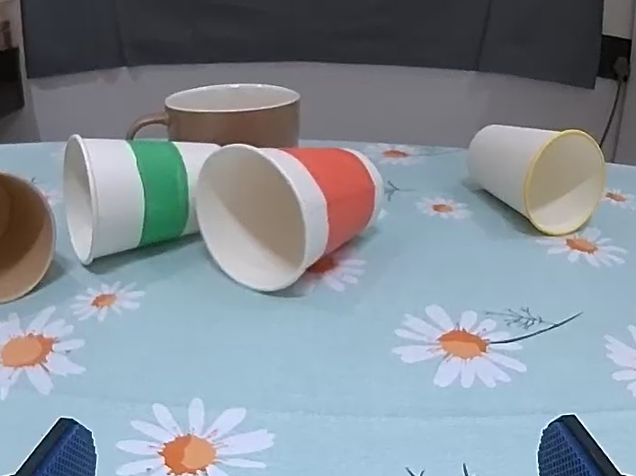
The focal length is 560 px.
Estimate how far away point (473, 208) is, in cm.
39.4
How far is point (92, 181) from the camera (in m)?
0.265
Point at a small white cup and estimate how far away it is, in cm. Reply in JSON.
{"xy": [548, 174], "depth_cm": 34.5}
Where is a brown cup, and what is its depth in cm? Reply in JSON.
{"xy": [219, 114], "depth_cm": 34.7}
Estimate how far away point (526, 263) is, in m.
0.320
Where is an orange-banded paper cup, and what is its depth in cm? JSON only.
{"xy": [273, 211], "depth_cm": 27.9}
